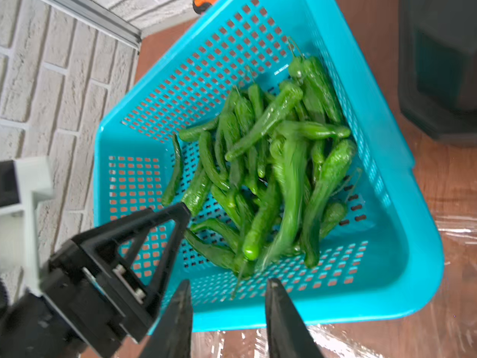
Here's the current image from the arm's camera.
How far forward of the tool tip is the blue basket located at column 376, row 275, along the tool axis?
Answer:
4.1 cm
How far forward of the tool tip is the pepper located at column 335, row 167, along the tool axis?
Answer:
12.9 cm
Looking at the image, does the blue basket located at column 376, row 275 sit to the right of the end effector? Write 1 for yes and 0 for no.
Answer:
1
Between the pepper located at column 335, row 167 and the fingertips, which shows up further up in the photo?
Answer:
the pepper located at column 335, row 167
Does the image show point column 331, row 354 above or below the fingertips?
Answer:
below
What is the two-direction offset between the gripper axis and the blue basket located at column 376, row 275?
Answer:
right 8.1 cm / down 3.8 cm
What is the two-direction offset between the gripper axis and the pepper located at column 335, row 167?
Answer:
right 8.4 cm / down 2.1 cm
